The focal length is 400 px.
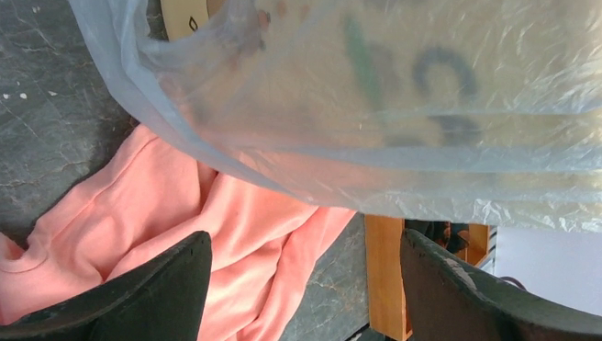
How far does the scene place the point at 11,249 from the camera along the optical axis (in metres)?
0.186

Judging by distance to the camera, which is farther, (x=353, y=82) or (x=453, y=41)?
(x=353, y=82)

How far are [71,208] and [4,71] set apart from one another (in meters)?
0.077

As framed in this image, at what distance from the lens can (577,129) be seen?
0.383ft

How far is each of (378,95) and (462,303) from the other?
0.274ft

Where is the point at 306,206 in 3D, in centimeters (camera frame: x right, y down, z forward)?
(0.5, 3.0, 32.6)

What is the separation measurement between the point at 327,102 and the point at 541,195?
0.085m

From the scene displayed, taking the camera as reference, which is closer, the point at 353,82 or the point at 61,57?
the point at 353,82

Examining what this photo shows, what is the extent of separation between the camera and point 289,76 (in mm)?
170

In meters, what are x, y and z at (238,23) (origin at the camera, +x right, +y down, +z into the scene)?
(-0.028, -0.066, 0.182)

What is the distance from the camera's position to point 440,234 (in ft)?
1.518

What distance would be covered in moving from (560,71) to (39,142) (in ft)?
0.790

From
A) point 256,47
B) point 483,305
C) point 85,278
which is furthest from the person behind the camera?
point 85,278

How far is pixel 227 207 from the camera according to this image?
0.902 ft

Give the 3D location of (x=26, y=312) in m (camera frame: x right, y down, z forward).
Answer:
(-0.134, 0.069, 0.191)

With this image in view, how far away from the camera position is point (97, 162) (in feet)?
0.786

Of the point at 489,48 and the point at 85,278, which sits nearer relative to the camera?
the point at 489,48

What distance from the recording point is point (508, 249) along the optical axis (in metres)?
0.784

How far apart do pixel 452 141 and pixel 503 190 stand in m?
0.025

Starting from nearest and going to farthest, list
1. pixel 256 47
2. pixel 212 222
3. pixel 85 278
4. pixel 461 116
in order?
pixel 461 116 → pixel 256 47 → pixel 85 278 → pixel 212 222

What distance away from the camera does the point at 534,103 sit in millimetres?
120

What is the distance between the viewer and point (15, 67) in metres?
0.206

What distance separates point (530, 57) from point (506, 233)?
2.518ft
